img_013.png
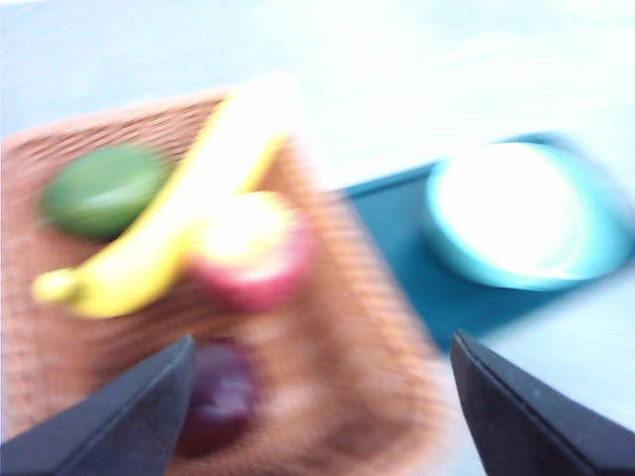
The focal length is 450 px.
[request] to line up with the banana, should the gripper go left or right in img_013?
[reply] left
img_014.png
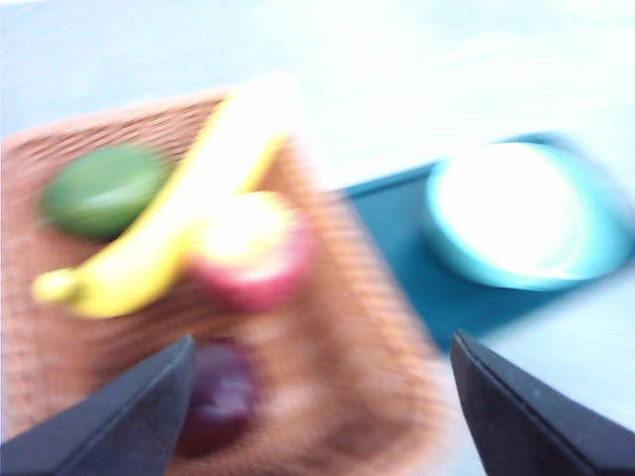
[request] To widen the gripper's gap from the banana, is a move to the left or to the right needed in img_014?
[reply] right
